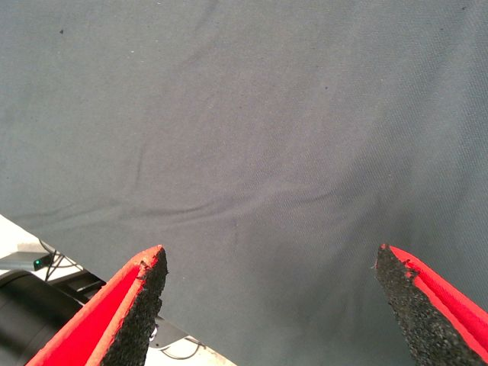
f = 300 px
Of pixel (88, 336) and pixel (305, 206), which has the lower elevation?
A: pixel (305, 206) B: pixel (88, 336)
A
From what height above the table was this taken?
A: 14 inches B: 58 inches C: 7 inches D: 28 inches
C
